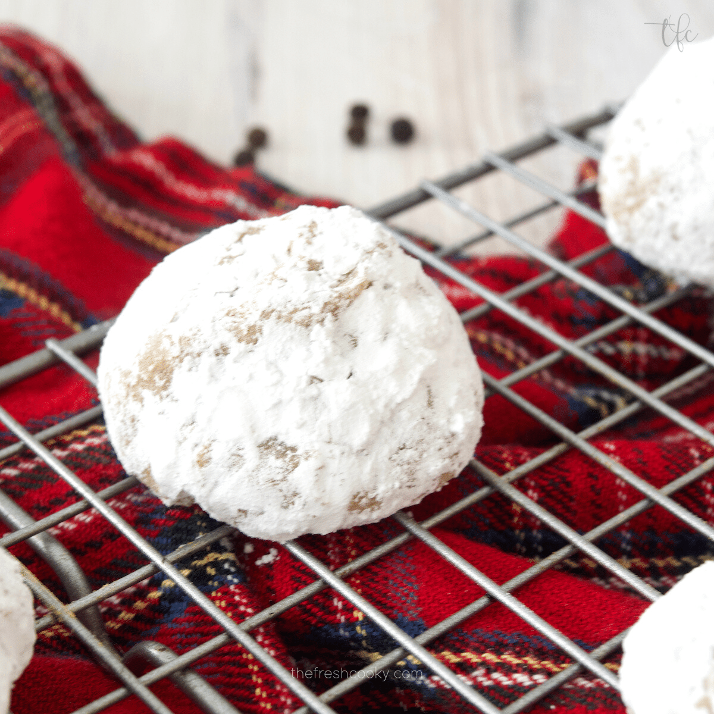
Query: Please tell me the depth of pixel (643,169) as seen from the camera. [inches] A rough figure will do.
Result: 7
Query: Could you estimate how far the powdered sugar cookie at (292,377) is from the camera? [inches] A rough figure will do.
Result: 5
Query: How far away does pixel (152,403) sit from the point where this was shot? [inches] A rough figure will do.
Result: 5
